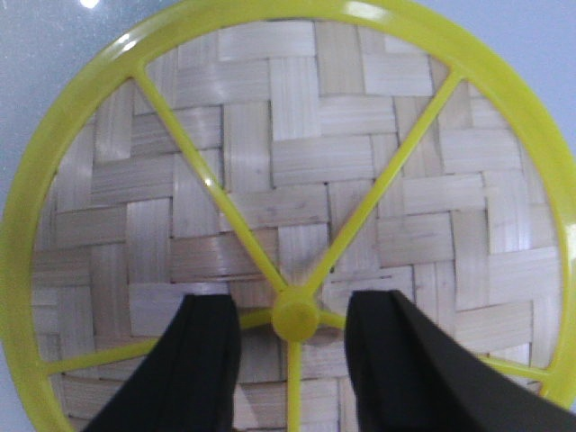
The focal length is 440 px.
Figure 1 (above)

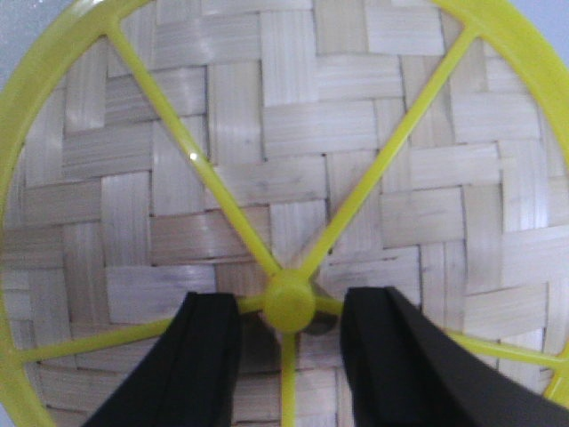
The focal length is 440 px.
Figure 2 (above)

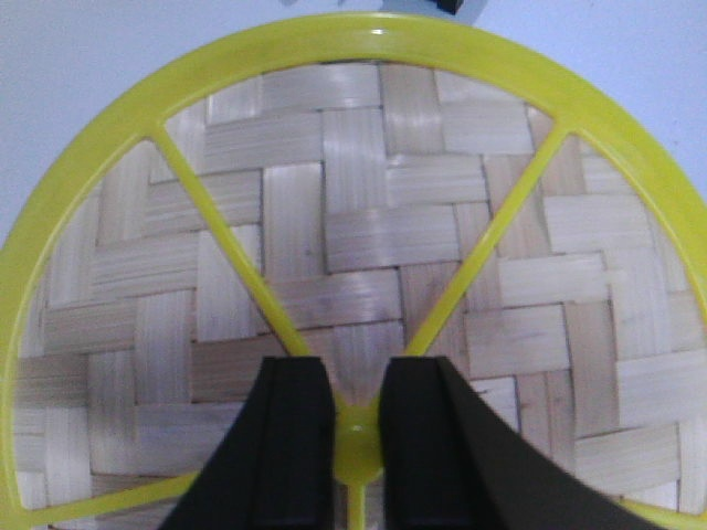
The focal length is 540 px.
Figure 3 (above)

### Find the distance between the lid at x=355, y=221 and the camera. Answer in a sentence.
The lid at x=355, y=221 sits 14.4 cm from the camera.

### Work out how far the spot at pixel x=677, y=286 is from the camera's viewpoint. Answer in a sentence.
From the look of it, the spot at pixel x=677, y=286 is 15.0 cm from the camera.

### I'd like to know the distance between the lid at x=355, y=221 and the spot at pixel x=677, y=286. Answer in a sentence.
The distance of the lid at x=355, y=221 from the spot at pixel x=677, y=286 is about 9.0 cm.

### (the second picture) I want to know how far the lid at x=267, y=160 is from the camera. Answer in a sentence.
The camera sees the lid at x=267, y=160 at a depth of 12.7 cm.

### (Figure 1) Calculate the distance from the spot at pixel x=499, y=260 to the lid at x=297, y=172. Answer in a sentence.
Going straight from the spot at pixel x=499, y=260 to the lid at x=297, y=172 covers 7.5 cm.

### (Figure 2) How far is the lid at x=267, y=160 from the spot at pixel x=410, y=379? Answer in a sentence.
Between the lid at x=267, y=160 and the spot at pixel x=410, y=379, the distance is 7.0 cm.

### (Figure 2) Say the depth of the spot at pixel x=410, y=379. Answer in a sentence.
The camera is separated from the spot at pixel x=410, y=379 by 8.2 cm.

